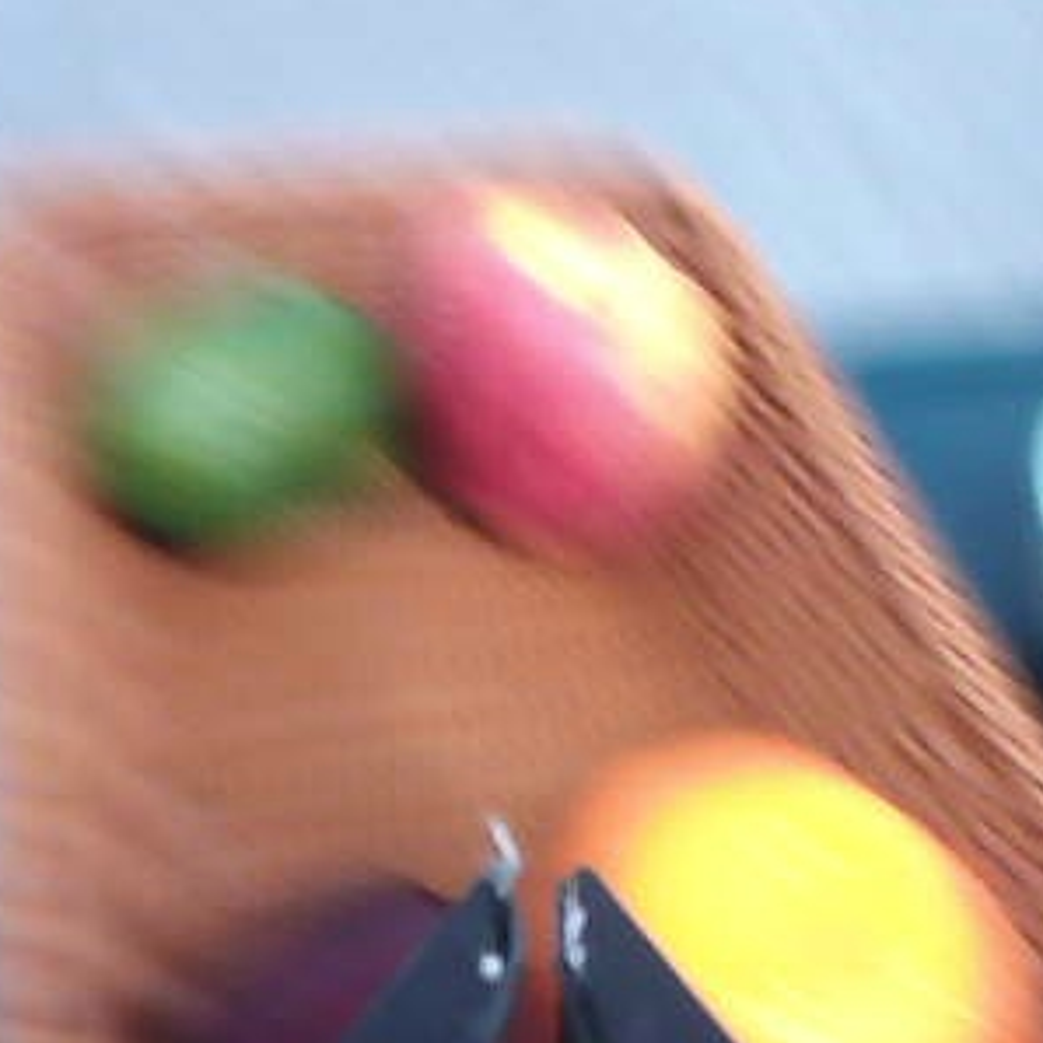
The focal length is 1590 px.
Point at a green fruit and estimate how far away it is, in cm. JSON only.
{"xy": [236, 404], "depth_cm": 34.8}
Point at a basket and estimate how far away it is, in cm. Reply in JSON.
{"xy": [404, 652], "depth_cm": 37.0}
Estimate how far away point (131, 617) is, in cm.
34.0
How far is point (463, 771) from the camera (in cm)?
34.8
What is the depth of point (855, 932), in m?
0.261
